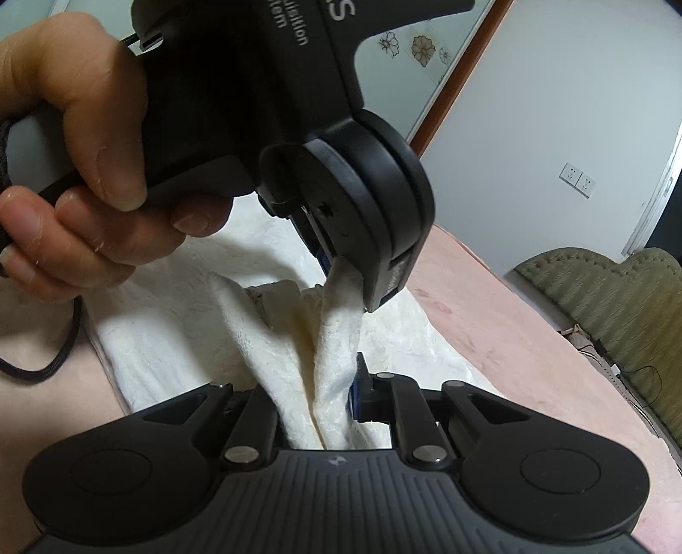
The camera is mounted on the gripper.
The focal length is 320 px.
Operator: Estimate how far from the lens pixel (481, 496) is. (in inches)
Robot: 1.7 in
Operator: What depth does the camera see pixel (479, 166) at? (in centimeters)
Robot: 144.2 cm
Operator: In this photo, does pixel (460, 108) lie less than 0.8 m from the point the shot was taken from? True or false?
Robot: false
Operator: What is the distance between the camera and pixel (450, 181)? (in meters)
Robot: 1.545 m
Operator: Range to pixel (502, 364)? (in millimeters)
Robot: 329 mm
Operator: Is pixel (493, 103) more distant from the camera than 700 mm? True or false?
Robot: true
